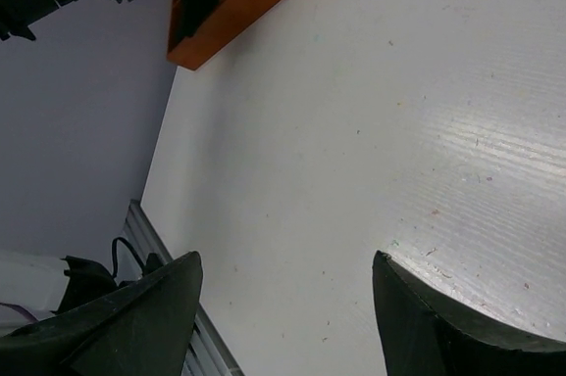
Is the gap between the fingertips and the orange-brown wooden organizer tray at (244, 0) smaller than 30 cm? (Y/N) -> N.
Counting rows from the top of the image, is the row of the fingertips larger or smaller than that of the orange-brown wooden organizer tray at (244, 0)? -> Larger.
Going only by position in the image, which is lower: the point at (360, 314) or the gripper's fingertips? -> The point at (360, 314).
